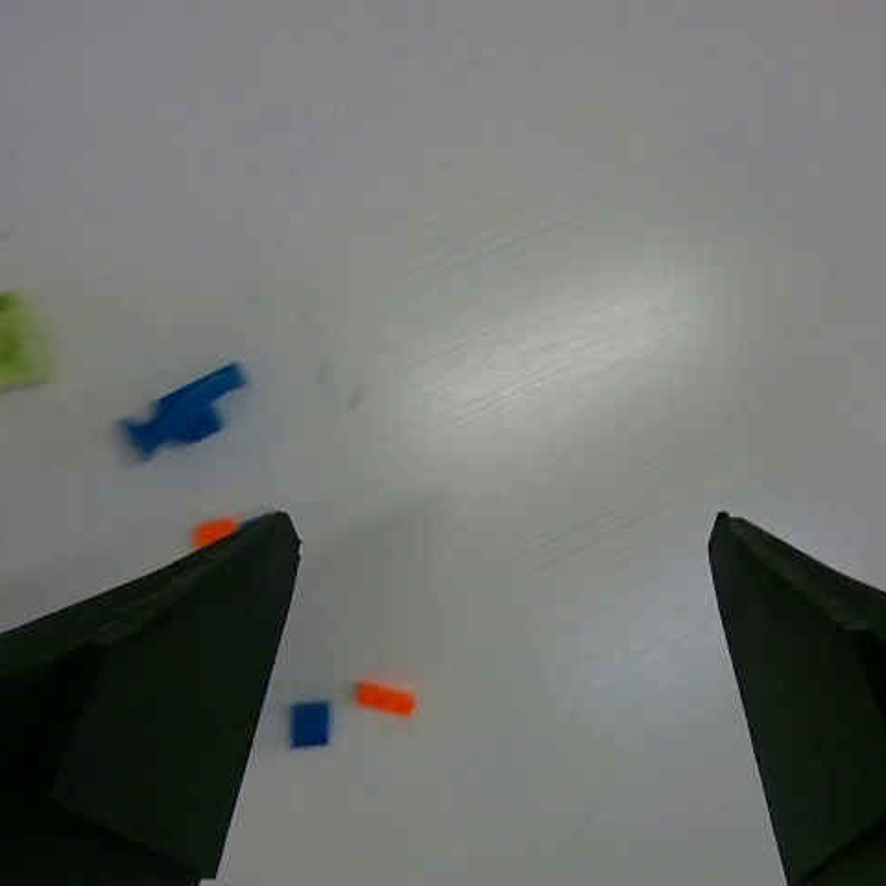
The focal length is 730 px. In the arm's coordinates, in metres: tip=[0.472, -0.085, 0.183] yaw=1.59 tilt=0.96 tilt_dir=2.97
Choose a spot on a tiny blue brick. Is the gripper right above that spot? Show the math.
Tiny blue brick: pixel (311, 715)
Spot straight below the gripper: (413, 510)
Offset right in the picture: about -0.043 m
Offset up in the picture: about -0.084 m
Picture right, in the arm's axes = (cos(yaw), sin(yaw)) = (cos(1.59), sin(1.59)) = (-0.019, 1.000)
Picture up, in the arm's axes = (-sin(yaw), cos(yaw)) = (-1.000, -0.019)
Move = offset right * picture right + offset up * picture up = -0.043 * (-0.019, 1.000) + (-0.084) * (-1.000, -0.019) = (0.085, -0.041) m
Target = tip + move = (0.472, -0.085) + (0.085, -0.041) = (0.557, -0.126) m
Distance to move = sqrt(0.085^2 + (-0.041)^2) = 0.094 m
Lined up (within 0.02 m)? 0.094 >= 0.02, so no
